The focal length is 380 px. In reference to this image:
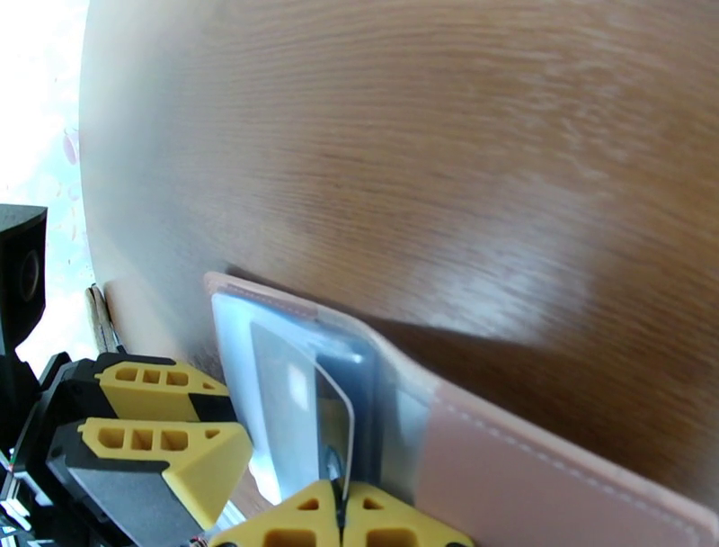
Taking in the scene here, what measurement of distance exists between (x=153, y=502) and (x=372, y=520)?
73 millimetres

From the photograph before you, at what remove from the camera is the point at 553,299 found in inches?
2.10

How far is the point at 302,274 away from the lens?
0.10 metres

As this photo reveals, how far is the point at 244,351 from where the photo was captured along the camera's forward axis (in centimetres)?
11.4

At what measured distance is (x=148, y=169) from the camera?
0.539 feet

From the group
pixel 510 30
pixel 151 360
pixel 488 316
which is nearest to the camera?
pixel 510 30

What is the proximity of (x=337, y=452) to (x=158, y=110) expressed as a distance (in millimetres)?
159

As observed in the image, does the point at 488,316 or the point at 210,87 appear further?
the point at 210,87

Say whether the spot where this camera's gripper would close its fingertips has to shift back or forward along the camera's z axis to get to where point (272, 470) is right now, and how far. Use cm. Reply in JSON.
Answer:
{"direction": "forward", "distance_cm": 3.9}

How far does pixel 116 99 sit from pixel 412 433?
27.3cm

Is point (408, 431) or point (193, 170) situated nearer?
point (408, 431)

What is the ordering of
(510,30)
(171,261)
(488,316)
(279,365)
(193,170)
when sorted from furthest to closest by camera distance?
(171,261)
(193,170)
(279,365)
(488,316)
(510,30)

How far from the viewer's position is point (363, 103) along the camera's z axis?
0.07 metres

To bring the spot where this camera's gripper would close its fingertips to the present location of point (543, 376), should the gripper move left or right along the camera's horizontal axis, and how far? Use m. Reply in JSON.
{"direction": "right", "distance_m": 0.030}

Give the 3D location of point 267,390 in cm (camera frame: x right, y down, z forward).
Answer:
(-2.5, 2.7, 11.0)

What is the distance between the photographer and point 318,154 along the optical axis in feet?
0.26

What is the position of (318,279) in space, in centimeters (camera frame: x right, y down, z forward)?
(-0.8, -0.5, 9.2)

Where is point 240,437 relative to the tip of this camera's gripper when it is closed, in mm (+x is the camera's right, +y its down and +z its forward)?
(-41, -1, 33)

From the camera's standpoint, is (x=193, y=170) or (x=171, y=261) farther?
(x=171, y=261)

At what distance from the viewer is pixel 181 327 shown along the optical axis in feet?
0.61

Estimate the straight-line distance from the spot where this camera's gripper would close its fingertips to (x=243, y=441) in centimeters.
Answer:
5.3

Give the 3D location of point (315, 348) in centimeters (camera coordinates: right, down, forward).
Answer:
(-0.8, 1.1, 8.6)

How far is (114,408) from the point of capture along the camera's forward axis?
0.12 meters

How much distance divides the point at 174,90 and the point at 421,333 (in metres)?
0.14

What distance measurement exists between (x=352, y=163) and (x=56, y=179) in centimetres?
62.0

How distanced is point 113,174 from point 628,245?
304 millimetres

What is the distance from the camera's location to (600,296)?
0.155 feet
